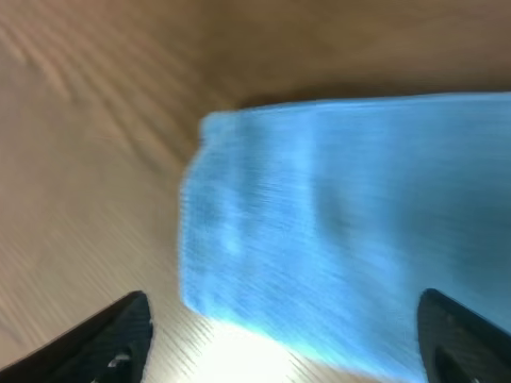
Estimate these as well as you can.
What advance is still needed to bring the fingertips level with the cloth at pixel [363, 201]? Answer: 77 millimeters
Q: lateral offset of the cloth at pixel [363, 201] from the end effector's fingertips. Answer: Right by 40 millimeters
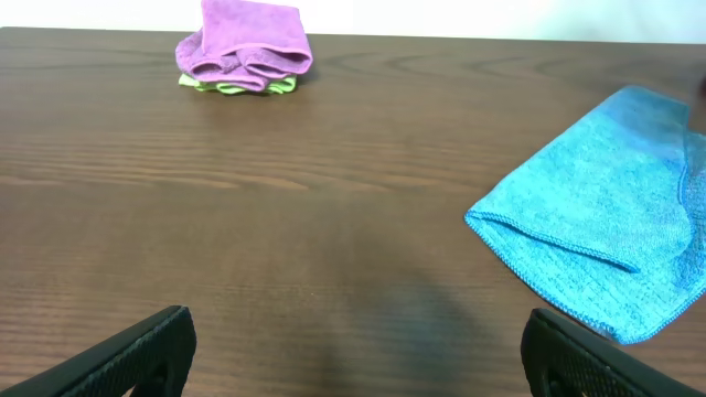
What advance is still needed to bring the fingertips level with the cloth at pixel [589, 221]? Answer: 191 millimeters
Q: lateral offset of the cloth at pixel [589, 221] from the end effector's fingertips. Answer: Right by 197 millimeters
